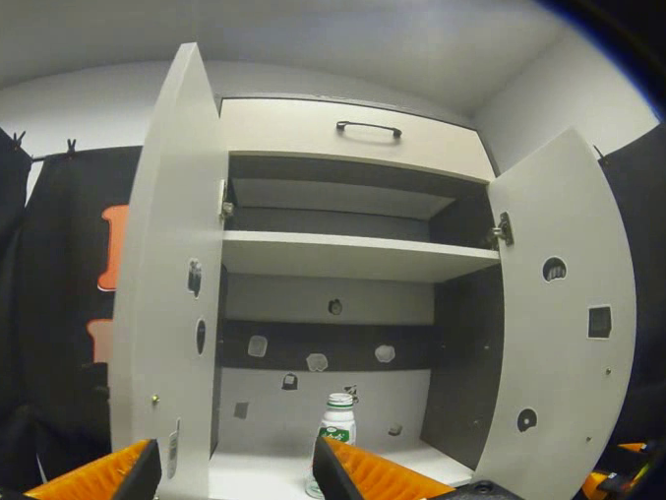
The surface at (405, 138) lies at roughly 56 cm from the camera.
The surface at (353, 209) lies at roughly 73 cm from the camera.
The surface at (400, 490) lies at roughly 8 cm from the camera.
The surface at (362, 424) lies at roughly 63 cm from the camera.
